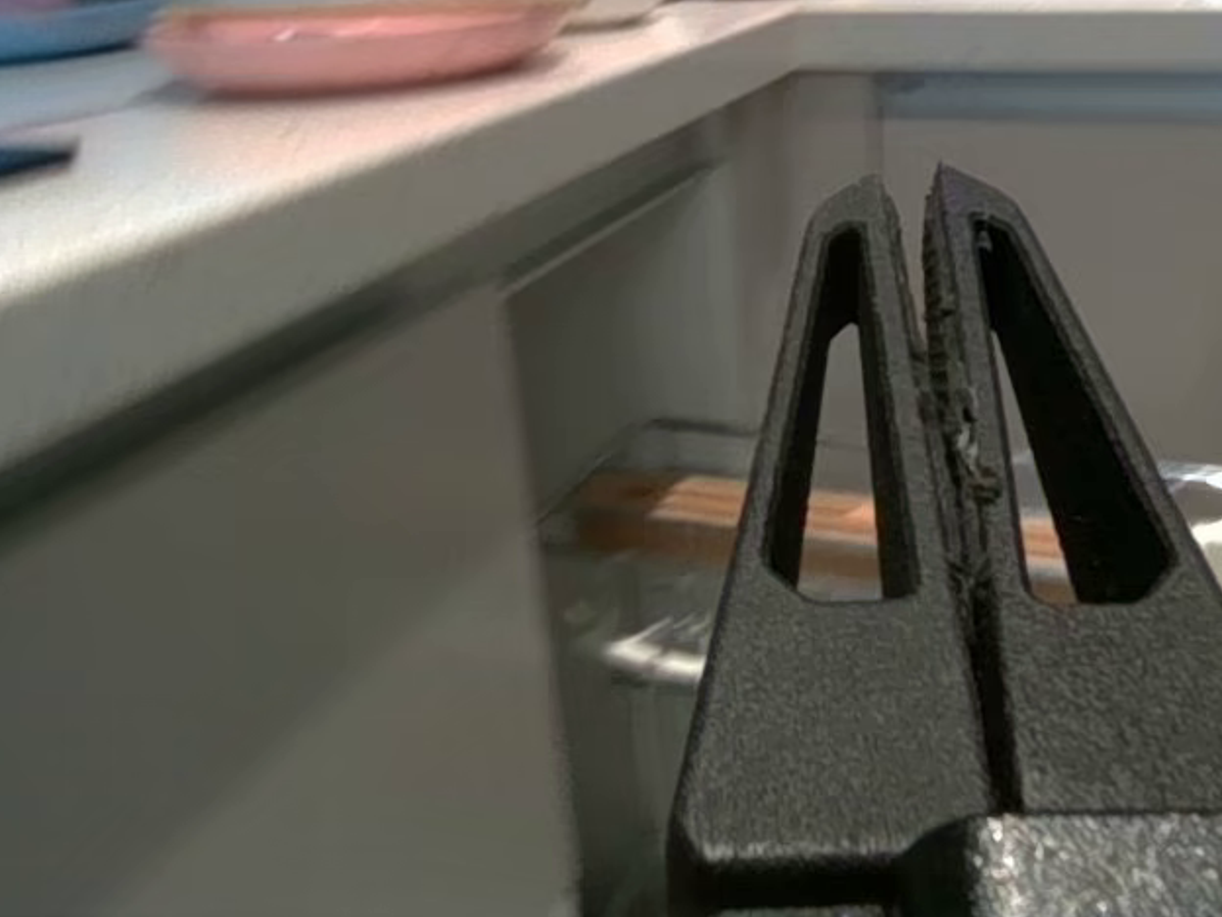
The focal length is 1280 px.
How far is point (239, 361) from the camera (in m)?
0.40
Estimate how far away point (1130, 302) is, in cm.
84.4
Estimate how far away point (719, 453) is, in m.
0.88
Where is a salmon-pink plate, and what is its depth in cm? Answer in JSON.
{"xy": [281, 48], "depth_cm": 53.0}
